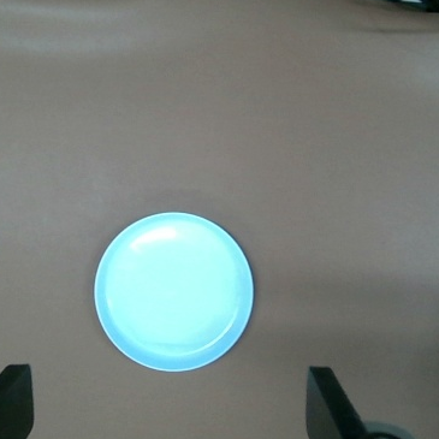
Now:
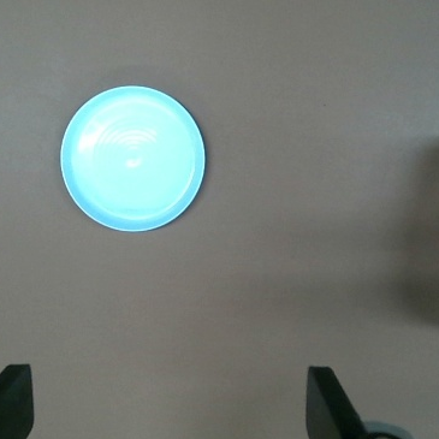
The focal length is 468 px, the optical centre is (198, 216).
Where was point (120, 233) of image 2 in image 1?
[150, 370]
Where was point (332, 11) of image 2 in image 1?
[392, 145]
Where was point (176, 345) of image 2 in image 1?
out of view
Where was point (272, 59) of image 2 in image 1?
[328, 191]
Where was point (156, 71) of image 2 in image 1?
[204, 196]
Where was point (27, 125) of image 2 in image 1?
[61, 244]
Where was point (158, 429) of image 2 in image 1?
out of view
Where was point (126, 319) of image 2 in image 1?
out of view
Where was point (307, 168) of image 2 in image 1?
[362, 310]
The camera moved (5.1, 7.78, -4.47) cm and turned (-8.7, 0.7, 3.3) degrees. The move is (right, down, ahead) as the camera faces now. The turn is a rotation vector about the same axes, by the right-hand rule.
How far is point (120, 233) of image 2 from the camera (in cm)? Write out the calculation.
In image 1: (150, 370)
Lens distortion: small
Without the rotation = (150, 370) rotated by (8.7, -0.7, -3.3) degrees = (153, 297)
Disparity in y = 297 - 233 = 64 px
Pixels from centre = 297 - 216 = 81 px
Depth = (focal length * move down - pixels from centre * move ahead) / disparity = (468 * 7.78 - 81 * (-4.47)) / 64 = (3641.04 - (-362.07)) / 64 = 4003.11 / 64 = 62.5 cm
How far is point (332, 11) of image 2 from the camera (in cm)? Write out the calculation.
In image 1: (392, 145)
Lens distortion: small
Without the rotation = (392, 145) rotated by (8.7, -0.7, -3.3) degrees = (386, 59)
Disparity in x = 386 - 332 = 54 px
Pixels from centre = 386 - 198 = 188 px
Depth = (focal length * move right - pixels from centre * move ahead) / disparity = (468 * 5.1 - 188 * (-4.47)) / 54 = (2386.8 - (-840.36)) / 54 = 3227.16 / 54 = 59.8 cm
